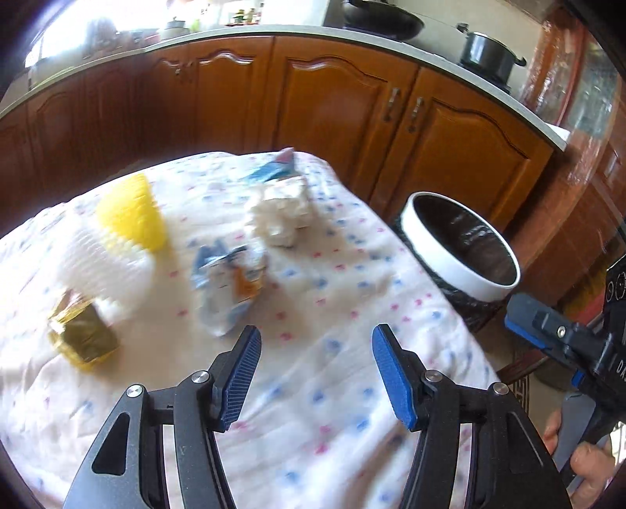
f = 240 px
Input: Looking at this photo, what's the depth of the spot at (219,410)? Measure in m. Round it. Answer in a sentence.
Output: The spot at (219,410) sits about 0.06 m away.
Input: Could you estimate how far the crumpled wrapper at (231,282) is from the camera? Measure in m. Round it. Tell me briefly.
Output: Looks like 0.16 m.
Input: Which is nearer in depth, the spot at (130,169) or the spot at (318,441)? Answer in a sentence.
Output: I'd say the spot at (318,441).
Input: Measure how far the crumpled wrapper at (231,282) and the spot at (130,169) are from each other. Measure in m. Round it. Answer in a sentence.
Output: I get 1.50 m.
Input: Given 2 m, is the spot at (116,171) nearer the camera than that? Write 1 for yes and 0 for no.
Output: 1
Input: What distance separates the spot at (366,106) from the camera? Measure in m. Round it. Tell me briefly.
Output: 0.58 m from the camera.
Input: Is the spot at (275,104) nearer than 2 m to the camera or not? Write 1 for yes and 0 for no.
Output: 1
